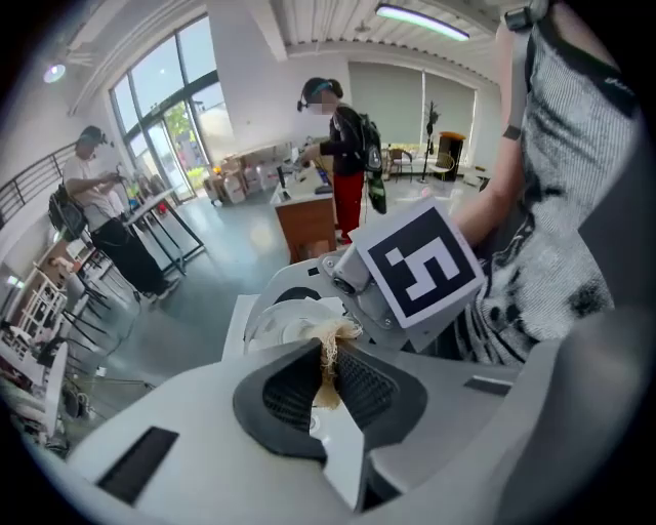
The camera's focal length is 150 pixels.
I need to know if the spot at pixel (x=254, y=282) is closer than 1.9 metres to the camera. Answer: Yes.
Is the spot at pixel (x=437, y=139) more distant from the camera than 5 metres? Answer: No.
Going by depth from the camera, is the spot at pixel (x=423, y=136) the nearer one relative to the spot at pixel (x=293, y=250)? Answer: No.
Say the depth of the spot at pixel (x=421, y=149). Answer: The z-distance from the camera to the spot at pixel (x=421, y=149) is 2.97 metres.
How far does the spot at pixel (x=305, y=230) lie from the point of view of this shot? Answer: The depth of the spot at pixel (x=305, y=230) is 1.14 metres.
